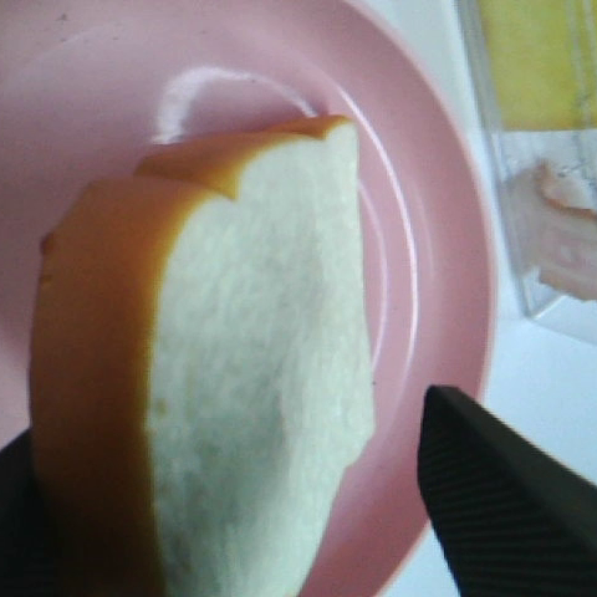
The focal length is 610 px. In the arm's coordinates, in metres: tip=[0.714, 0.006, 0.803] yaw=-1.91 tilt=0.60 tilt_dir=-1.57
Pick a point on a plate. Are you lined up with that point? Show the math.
Plate: at (4, 105)
Spot straight below the gripper: (130, 346)
Offset right in the image ≈ -0.031 m
Offset up in the image ≈ 0.064 m
Image right, in the arm's axes = (cos(yaw), sin(yaw)) = (cos(-1.91), sin(-1.91)) = (-0.333, -0.943)
Image up, in the arm's axes = (-sin(yaw), cos(yaw)) = (0.943, -0.333)
Move = offset right × image right + offset up × image up = -0.031 × (-0.333, -0.943) + 0.064 × (0.943, -0.333) = (0.071, 0.008) m
Goal = tip + move = (0.714, 0.006) + (0.071, 0.008) = (0.785, 0.014) m
Length of the move = √(0.071² + 0.008²) = 0.071 m
Lined up (within 0.02 m)? 0.071 ≥ 0.02, so no
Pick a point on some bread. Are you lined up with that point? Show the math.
Bread: at (175, 416)
Spot straight below the gripper: (130, 346)
Offset right in the image ≈ -0.030 m (measured parallel to the ground, though from here the point appears right of the landing spot)
Offset up in the image ≈ 0.018 m (measured parallel to the ground, though from here the point appears below the landing spot)
Image right, in the arm's axes = (cos(yaw), sin(yaw)) = (cos(-1.91), sin(-1.91)) = (-0.333, -0.943)
Image up, in the arm's axes = (-sin(yaw), cos(yaw)) = (0.943, -0.333)
Move = offset right × image right + offset up × image up = -0.030 × (-0.333, -0.943) + 0.018 × (0.943, -0.333) = (0.027, 0.022) m
Goal = tip + move = (0.714, 0.006) + (0.027, 0.022) = (0.741, 0.028) m
Length of the move = √(0.027² + 0.022²) = 0.035 m
Lined up (within 0.02 m)? 0.035 ≥ 0.02, so no
